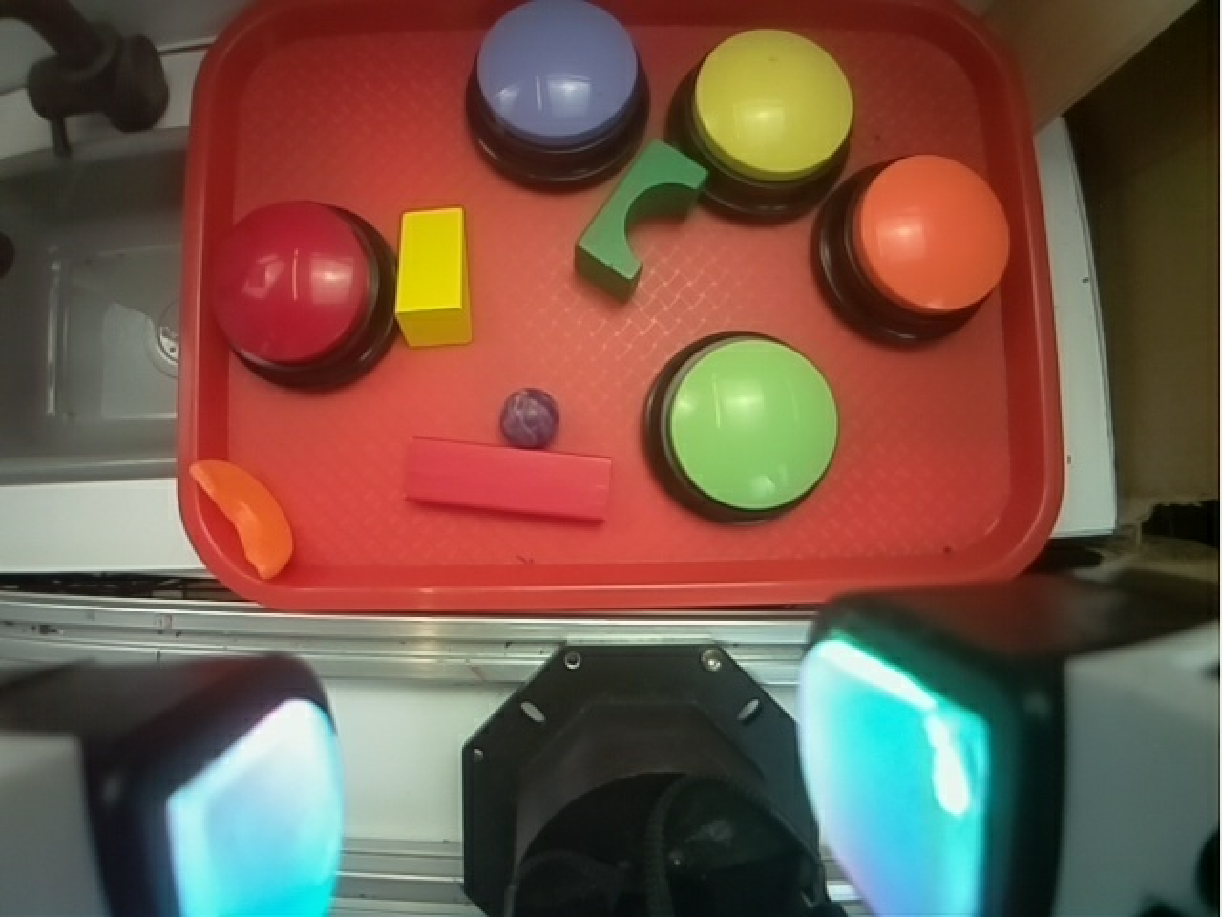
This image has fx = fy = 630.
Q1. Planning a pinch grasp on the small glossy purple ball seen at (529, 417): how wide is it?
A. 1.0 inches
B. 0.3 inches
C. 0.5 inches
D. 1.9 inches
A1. A

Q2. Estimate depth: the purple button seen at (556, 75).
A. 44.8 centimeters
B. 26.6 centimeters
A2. B

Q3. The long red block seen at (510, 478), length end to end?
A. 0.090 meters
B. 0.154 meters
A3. A

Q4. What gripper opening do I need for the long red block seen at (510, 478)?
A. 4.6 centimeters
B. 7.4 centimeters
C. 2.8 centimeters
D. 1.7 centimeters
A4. C

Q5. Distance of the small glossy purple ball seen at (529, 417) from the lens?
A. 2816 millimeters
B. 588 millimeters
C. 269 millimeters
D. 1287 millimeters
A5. C

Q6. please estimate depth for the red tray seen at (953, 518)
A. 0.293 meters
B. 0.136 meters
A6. A

